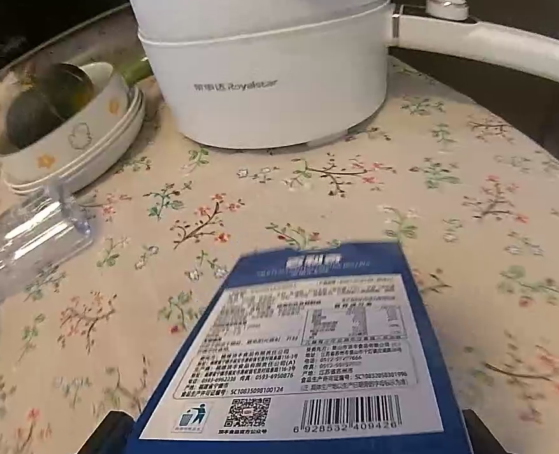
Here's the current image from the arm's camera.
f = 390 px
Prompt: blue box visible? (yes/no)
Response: Yes.

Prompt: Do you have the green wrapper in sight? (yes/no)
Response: No.

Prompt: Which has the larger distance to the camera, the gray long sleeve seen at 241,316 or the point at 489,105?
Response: The camera can't see the gray long sleeve from here.

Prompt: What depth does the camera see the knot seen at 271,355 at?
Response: I can't tell, because I don't see any knot.

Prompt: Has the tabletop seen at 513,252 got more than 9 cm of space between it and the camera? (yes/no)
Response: Yes.

